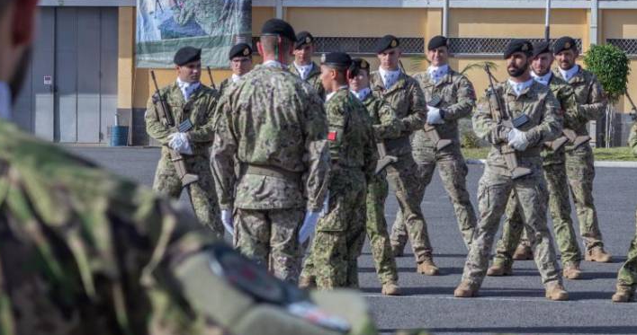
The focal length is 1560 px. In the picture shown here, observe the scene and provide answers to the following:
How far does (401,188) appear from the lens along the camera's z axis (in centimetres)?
1414

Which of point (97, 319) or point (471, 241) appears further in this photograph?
point (471, 241)

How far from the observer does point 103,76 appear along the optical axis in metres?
43.3

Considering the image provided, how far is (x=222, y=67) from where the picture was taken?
1667 inches

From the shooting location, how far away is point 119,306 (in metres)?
1.87

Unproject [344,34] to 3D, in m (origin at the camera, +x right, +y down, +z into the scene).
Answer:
(0.70, -3.61, 42.28)

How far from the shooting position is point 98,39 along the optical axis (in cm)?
4333

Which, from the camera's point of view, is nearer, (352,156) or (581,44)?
(352,156)

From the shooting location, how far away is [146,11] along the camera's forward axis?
42.7m

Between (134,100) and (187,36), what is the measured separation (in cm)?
236

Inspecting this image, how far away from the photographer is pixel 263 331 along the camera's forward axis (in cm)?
185

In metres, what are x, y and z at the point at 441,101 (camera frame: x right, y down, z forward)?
(1.19, -0.65, 15.11)

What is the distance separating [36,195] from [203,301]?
0.79 ft

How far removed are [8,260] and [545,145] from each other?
11.8 m

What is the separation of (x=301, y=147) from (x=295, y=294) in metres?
7.80

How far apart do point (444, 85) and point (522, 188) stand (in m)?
3.27

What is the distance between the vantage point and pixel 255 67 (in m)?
10.1

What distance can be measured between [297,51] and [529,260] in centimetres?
297

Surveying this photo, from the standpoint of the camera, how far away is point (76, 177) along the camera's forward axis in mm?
1912

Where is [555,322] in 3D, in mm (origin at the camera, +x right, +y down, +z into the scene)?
(1634, 1073, 10702)

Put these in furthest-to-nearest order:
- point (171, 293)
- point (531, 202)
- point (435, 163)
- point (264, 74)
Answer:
point (435, 163) → point (531, 202) → point (264, 74) → point (171, 293)

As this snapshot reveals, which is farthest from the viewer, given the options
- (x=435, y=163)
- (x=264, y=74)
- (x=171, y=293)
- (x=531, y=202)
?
(x=435, y=163)

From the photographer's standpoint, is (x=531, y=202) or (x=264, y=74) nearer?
(x=264, y=74)
